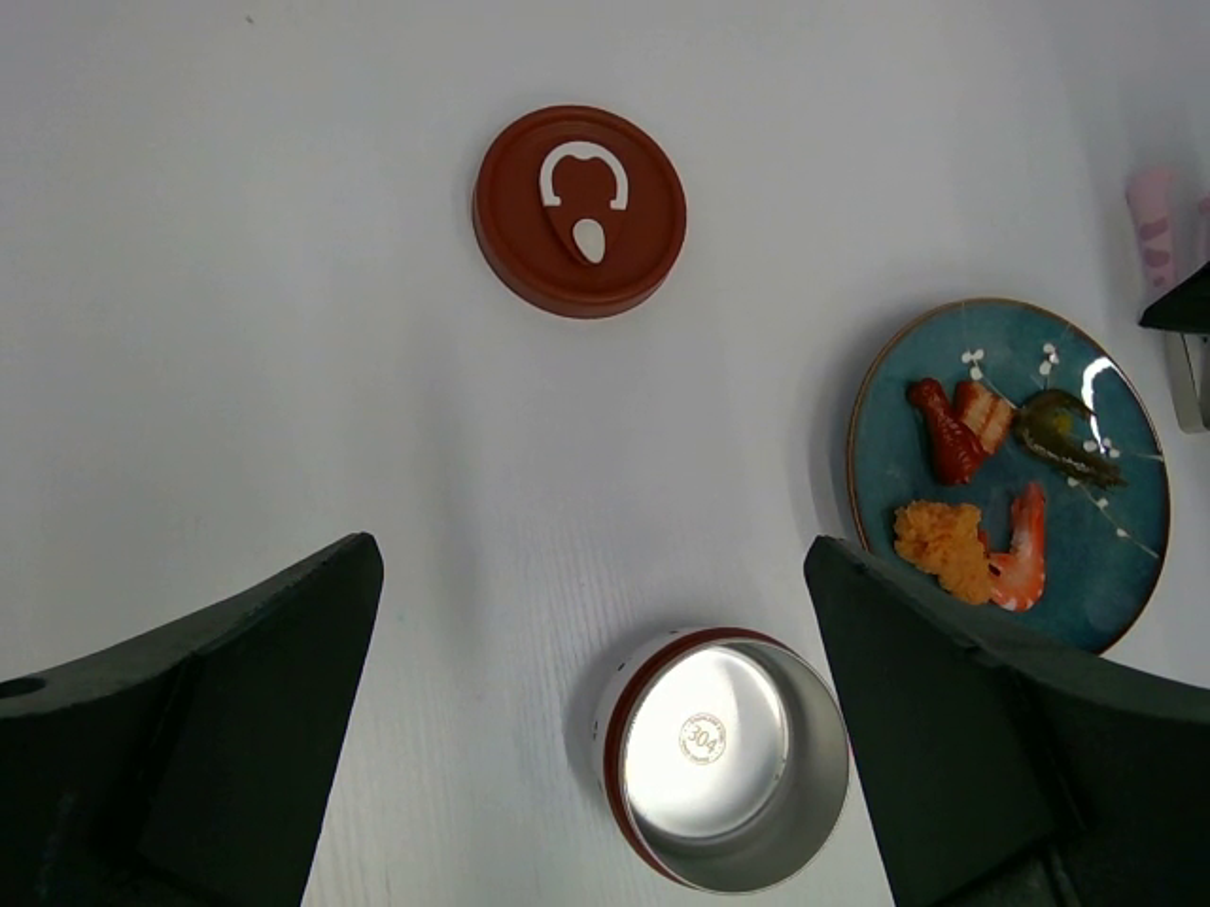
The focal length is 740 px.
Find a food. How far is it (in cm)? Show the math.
Position in the image: (938, 543)
Opposite edges: (898, 552), (985, 552)
Apparent size = 985 − 898 = 87 px
Actual size ≈ 4.6 cm
Distance from the camera = focal length × actual size ÷ apparent size = 740 × 4.6 ÷ 87 = 39.1 cm
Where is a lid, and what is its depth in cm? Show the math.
Position in the image: (577, 193)
Opposite edges: (482, 163), (673, 259)
Apparent size = √((673 − 482)² + (259 − 163)²) = 214 px
Actual size ≈ 11.1 cm
Distance from the camera = focal length × actual size ÷ apparent size = 740 × 11.1 ÷ 214 = 38.4 cm
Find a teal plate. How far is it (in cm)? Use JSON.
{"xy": [1106, 537], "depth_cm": 43.6}
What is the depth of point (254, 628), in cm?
9.6
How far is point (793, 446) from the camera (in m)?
0.413
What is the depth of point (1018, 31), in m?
0.502
